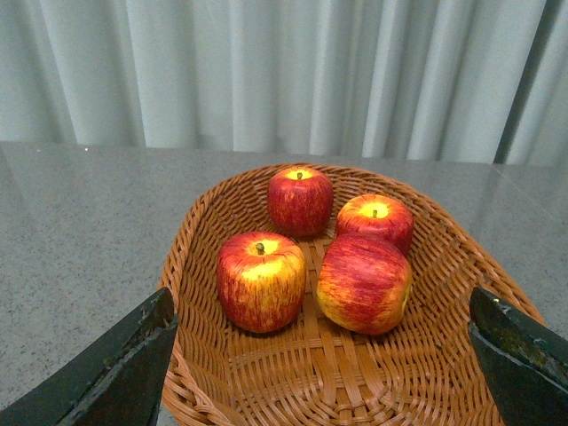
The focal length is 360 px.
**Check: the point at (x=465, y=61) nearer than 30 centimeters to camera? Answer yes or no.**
No.

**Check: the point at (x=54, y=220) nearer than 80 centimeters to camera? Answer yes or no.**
Yes.

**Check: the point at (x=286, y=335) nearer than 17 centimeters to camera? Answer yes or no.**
No.

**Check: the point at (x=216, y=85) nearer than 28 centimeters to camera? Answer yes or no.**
No.

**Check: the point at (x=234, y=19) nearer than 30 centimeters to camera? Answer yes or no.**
No.

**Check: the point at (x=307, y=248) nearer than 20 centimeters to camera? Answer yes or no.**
No.

